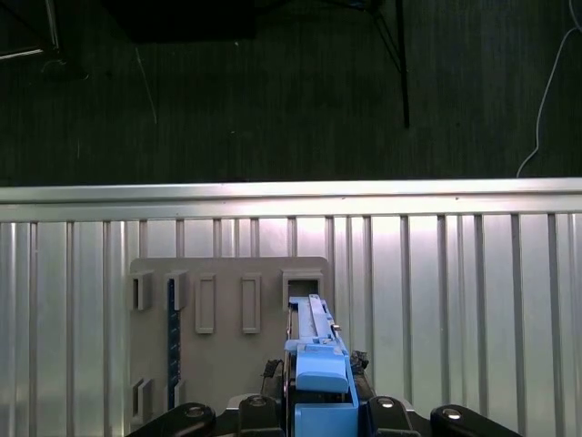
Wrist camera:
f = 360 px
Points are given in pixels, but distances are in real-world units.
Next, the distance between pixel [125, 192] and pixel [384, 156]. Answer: 946mm.
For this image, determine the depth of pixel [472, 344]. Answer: 375mm.
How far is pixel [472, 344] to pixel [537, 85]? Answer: 1187mm.
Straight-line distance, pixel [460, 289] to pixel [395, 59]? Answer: 1005mm.
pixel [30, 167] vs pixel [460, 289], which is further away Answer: Pixel [30, 167].
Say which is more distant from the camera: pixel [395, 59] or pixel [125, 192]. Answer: Pixel [395, 59].
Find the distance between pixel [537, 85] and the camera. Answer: 1189mm.
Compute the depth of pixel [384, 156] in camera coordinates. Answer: 1173mm.
